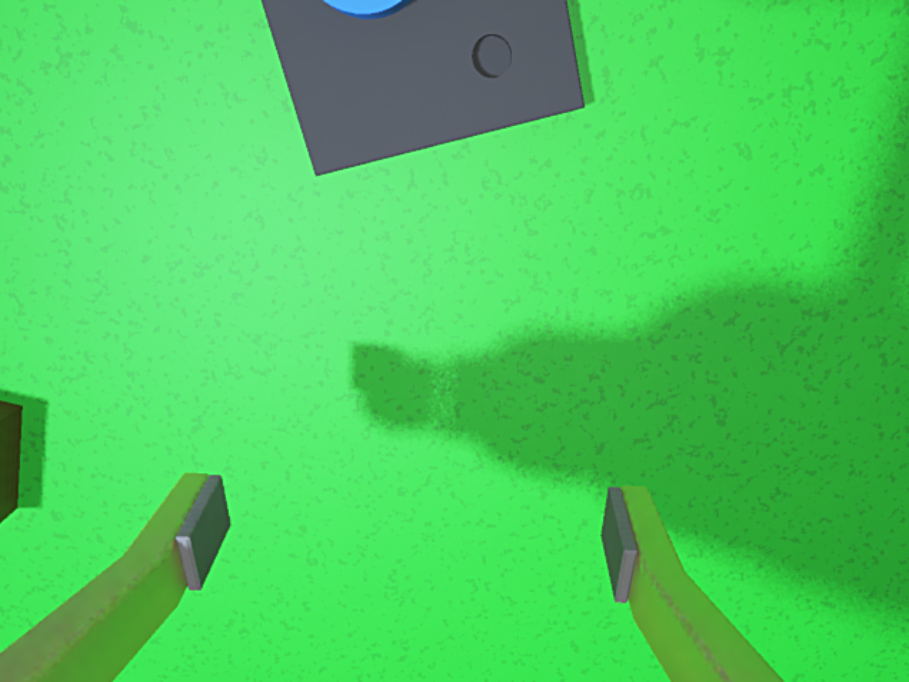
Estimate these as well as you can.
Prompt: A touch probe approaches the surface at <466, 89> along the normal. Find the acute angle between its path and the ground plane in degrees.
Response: Around 90 degrees.

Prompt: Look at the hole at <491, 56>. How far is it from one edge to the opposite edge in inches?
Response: Around 0.4 in.

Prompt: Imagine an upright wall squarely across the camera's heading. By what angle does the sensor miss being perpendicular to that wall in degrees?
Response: Around 18 degrees.

